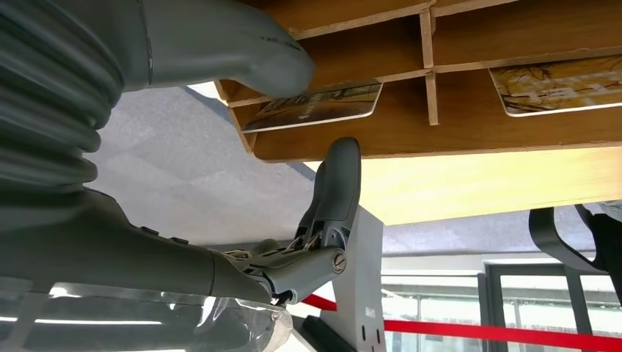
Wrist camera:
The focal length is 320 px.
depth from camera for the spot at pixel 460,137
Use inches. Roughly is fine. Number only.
6

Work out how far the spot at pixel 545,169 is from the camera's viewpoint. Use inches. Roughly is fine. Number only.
15

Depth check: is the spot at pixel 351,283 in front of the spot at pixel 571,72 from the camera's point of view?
no

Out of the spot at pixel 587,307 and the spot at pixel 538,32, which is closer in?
spot at pixel 538,32

